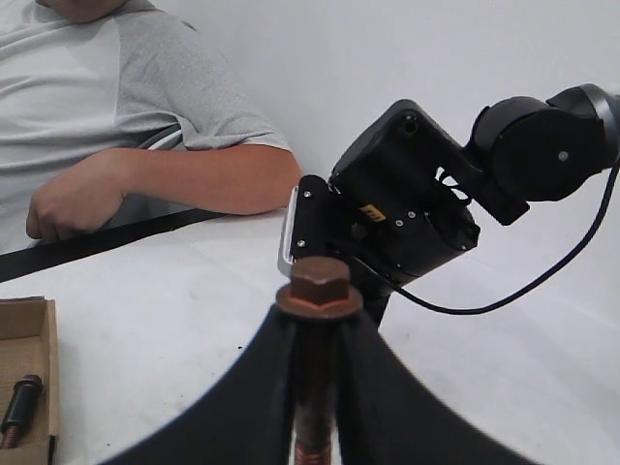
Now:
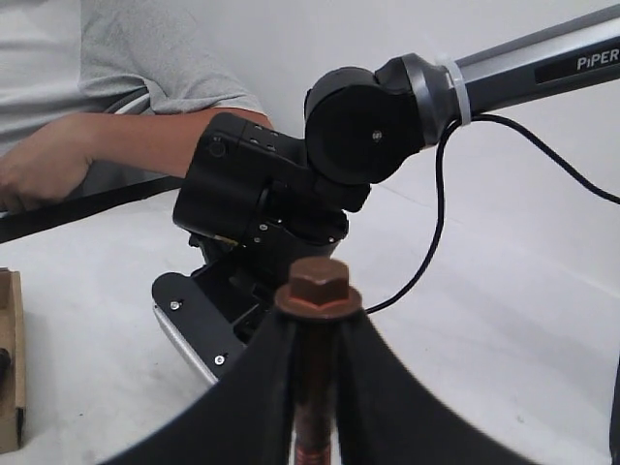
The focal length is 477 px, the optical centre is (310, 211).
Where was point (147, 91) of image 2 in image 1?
[180, 128]
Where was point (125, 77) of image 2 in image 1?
[159, 113]
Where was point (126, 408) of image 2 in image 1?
hidden
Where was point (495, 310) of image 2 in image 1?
[519, 354]
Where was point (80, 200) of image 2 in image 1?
[110, 231]
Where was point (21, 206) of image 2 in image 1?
[56, 236]
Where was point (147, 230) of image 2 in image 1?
[175, 261]
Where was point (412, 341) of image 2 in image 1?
[434, 383]
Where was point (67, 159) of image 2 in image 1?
[103, 191]
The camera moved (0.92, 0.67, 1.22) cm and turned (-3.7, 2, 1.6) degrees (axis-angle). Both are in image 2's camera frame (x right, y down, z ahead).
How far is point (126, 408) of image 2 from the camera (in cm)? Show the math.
In image 1: hidden, so can't triangulate
Depth ≈ 36.9 cm
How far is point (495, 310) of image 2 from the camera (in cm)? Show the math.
In image 1: (519, 354)
Lens distortion: small
Without the rotation = (519, 354) rotated by (3.7, -2, -1.6) degrees = (500, 314)
Parallax in x = 500 - 495 = 5 px, too small to triangulate
Depth ≈ 58.5 cm
